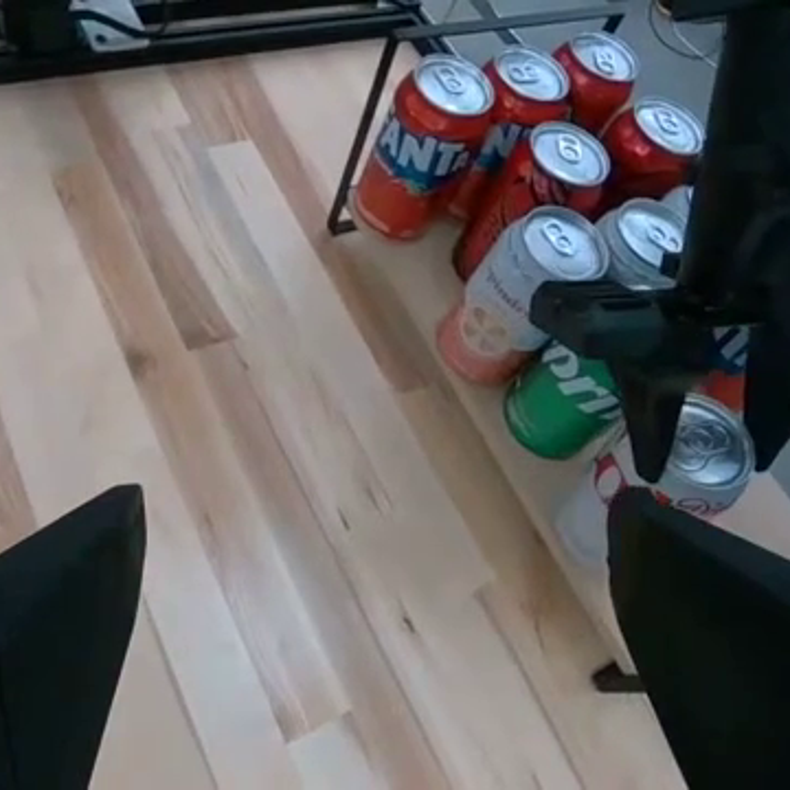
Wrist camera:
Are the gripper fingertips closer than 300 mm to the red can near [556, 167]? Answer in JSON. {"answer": false}
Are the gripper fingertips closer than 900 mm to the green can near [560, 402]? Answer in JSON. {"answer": true}
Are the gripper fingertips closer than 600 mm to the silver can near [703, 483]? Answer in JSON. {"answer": true}
